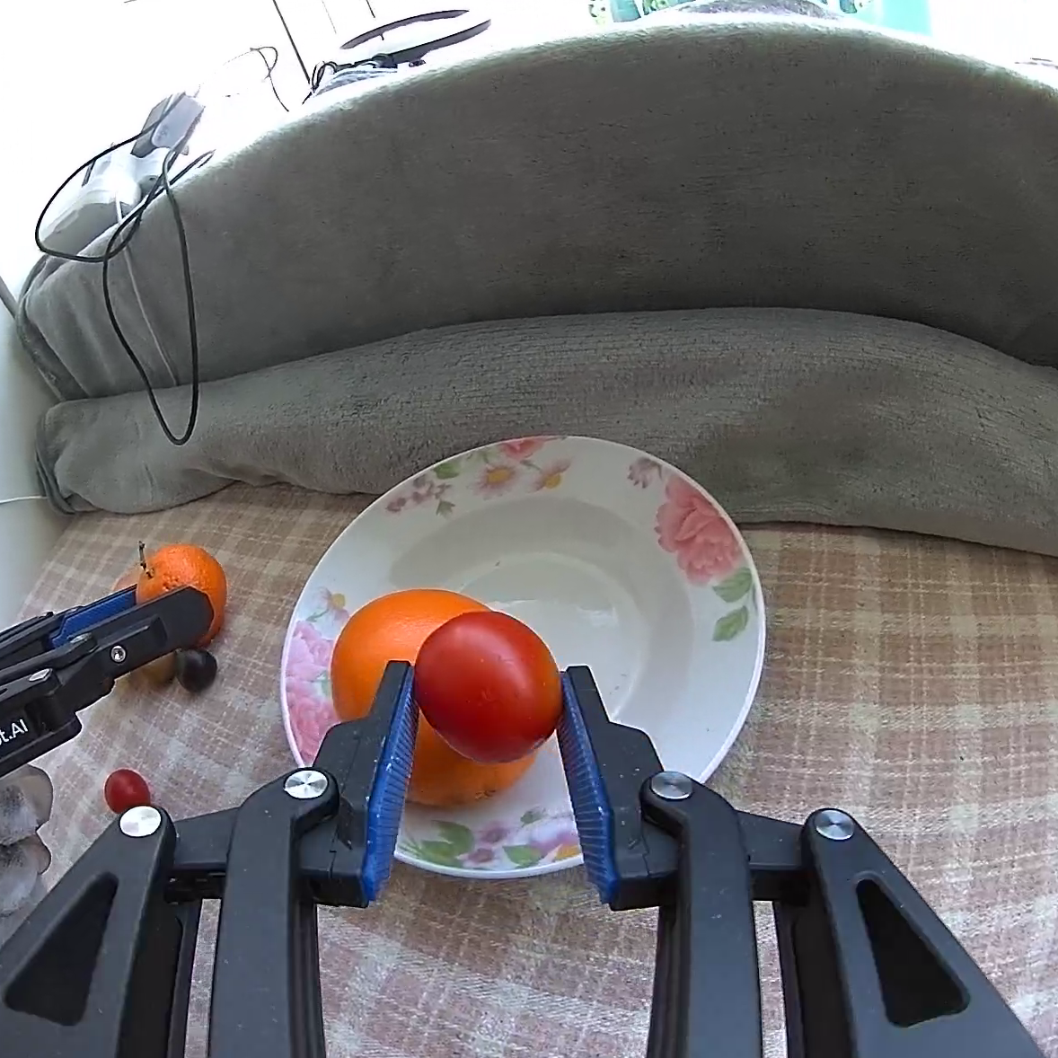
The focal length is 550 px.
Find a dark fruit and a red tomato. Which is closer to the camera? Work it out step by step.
Dark fruit: pixel (195, 664), depth ~ 24.9 cm
Red tomato: pixel (484, 676), depth ~ 10.8 cm
Compare the depths: 10.8 < 24.9
Closer to the camera: red tomato
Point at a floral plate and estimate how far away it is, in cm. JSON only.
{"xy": [589, 538], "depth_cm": 22.6}
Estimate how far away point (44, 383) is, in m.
0.405
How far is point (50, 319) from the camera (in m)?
0.336
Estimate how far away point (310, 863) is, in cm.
6.3
